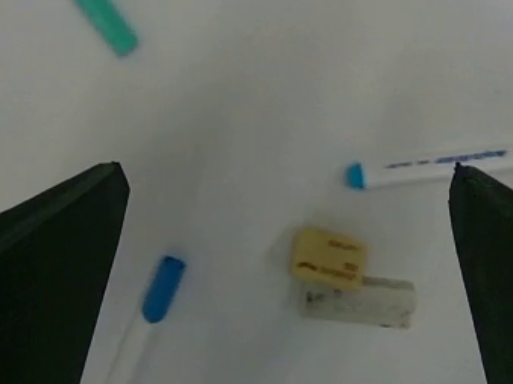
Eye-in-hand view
Which horizontal way, in image terms, does the white block at pixel <357, 302> need to be moved to align with the gripper?
Answer:
Left
Which side of the gripper jaws is the tan block at pixel <327, 257> on in the image, right or left?
Answer:
Right
